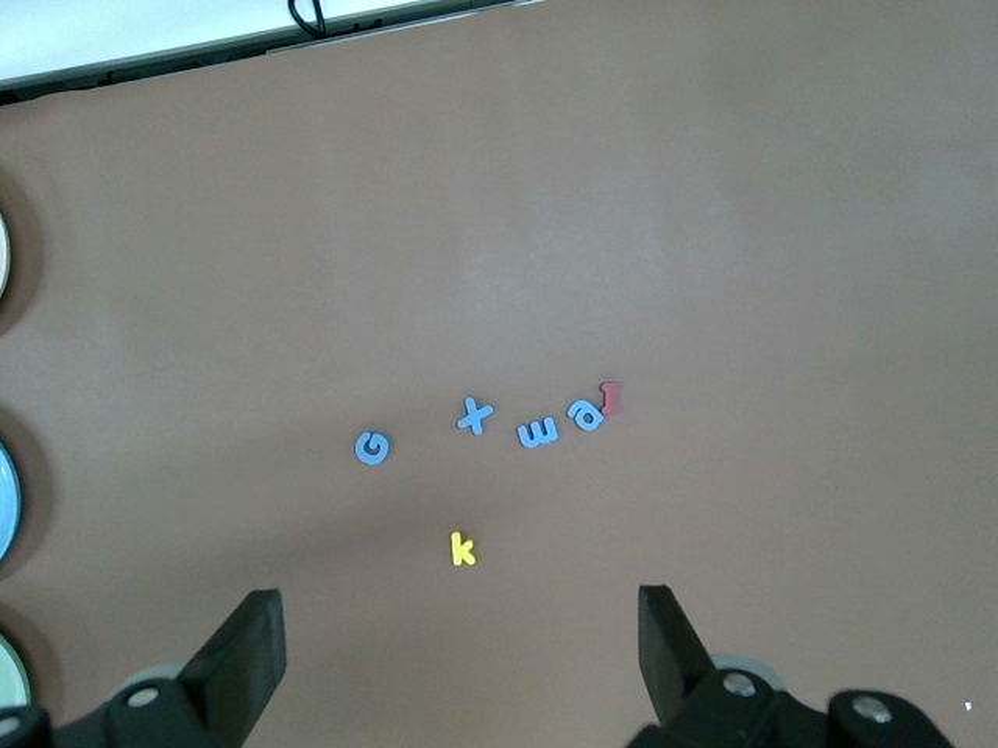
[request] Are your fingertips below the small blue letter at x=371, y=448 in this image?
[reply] yes
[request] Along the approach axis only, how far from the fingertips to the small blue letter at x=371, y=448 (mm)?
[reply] ~430 millimeters
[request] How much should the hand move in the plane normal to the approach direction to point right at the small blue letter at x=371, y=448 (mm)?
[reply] left: 114 millimeters and down: 61 millimeters
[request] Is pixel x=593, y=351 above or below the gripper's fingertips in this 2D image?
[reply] above
